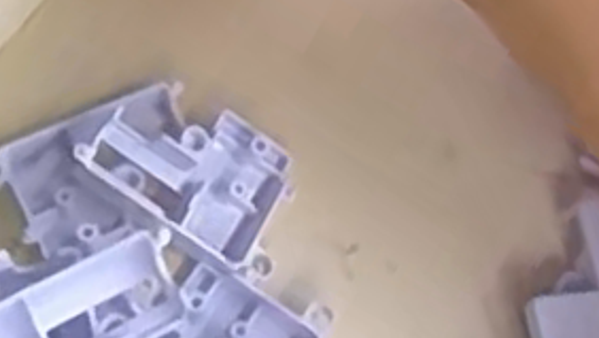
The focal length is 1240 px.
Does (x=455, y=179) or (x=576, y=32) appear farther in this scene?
(x=455, y=179)

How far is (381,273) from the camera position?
30.5 cm

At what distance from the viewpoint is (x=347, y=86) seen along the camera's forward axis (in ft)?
1.073

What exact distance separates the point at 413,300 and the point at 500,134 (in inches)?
2.06

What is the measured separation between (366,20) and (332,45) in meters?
0.012

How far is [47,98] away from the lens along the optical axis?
31.9 centimetres

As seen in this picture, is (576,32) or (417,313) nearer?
(576,32)

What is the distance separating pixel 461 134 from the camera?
324 mm

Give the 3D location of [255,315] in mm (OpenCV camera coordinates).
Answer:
(-10, 34, 289)

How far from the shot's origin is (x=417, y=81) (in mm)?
329

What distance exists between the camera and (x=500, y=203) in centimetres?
31.7

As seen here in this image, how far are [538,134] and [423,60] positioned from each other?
3.6 cm

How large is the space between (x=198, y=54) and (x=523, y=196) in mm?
92

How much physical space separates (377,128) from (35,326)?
11.9cm

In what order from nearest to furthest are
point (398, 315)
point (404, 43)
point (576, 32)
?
point (576, 32) < point (398, 315) < point (404, 43)

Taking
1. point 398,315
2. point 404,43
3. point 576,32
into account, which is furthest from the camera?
point 404,43

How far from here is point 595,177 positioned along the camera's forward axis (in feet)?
1.044

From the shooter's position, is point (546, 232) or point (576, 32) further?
point (546, 232)

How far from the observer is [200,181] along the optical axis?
0.300 metres

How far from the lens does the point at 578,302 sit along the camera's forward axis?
29.3cm

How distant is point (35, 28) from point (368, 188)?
0.099m

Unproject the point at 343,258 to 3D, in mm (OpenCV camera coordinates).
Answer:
(11, 22, 305)

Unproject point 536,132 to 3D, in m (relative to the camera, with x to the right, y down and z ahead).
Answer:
(0.062, -0.010, 0.325)
